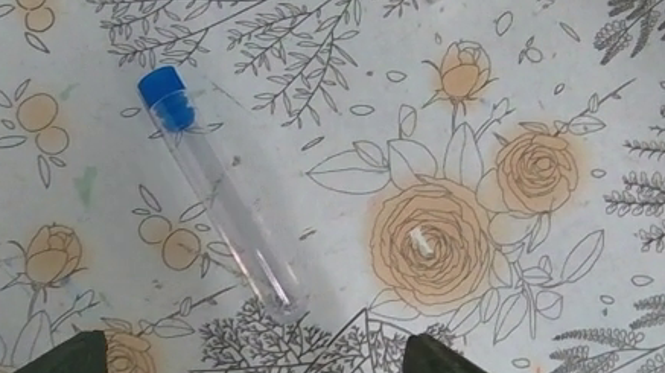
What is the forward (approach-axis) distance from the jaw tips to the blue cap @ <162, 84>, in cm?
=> 8.3 centimeters.
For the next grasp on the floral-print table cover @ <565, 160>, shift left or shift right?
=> Right.
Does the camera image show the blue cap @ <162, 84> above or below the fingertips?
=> Above.
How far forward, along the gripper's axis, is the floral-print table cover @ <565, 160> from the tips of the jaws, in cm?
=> 7.8 centimeters.
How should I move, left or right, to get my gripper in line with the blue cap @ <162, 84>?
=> Left.
